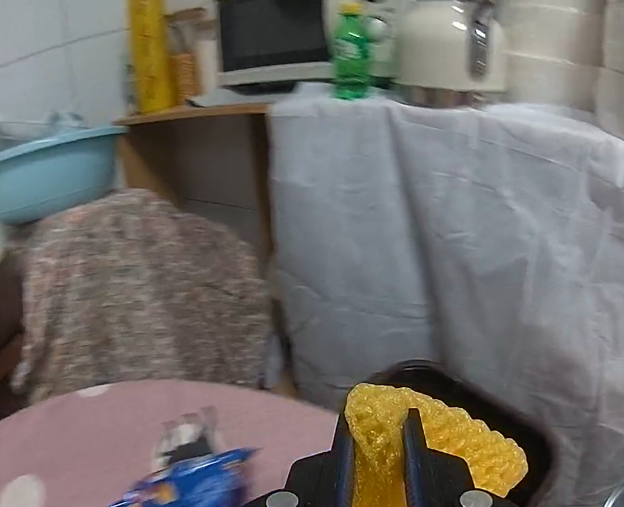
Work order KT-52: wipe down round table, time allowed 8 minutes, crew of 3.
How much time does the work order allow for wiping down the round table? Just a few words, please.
8 minutes

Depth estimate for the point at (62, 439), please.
Approx. 35.5 cm.

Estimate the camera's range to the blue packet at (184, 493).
Approx. 25.2 cm.

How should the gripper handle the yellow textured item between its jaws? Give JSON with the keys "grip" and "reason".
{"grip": "light and steady", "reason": "it looks soft or brittle and could be crushed"}

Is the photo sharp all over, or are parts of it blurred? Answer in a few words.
Parts of it are blurred.

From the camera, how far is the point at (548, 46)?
Approx. 47.8 cm.

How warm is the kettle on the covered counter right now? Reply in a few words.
Can't tell from the photo.

